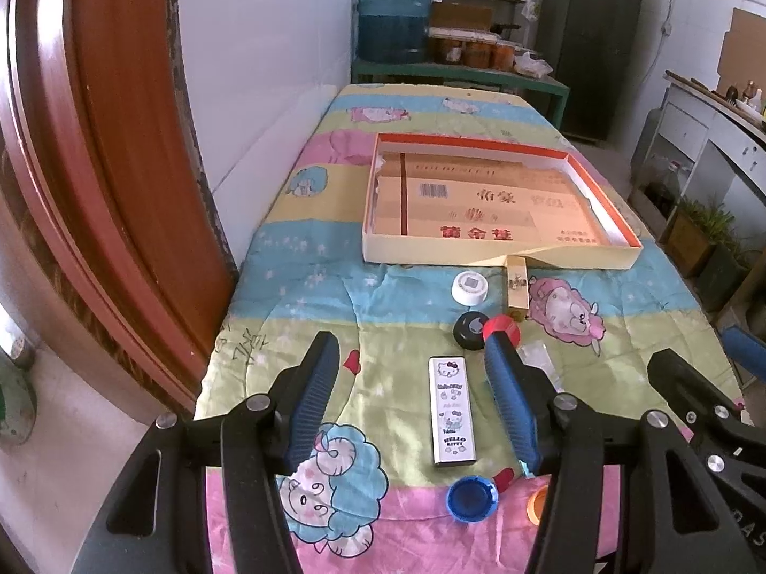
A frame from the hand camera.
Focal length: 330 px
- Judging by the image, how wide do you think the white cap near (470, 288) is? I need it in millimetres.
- Around 30 millimetres, I'd say.
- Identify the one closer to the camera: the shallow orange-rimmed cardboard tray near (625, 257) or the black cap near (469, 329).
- It's the black cap.
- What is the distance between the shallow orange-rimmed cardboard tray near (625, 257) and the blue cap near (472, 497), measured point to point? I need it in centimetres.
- roughly 28.3 centimetres
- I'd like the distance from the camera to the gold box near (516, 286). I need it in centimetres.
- Close to 26.5 centimetres.
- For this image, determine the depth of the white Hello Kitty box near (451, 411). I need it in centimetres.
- 19.0 centimetres, roughly.
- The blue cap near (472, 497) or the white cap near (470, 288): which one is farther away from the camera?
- It would be the white cap.
